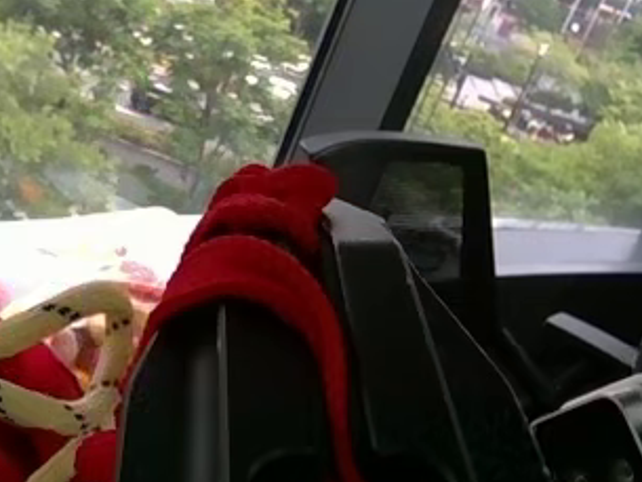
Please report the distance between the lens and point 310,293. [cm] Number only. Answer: 7.0
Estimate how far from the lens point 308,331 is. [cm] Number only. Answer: 6.8
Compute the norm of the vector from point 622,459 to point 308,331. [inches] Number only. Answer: 6.8
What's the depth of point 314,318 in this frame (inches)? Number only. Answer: 2.7
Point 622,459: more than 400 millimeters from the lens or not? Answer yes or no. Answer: No
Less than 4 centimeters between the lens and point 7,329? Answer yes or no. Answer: No
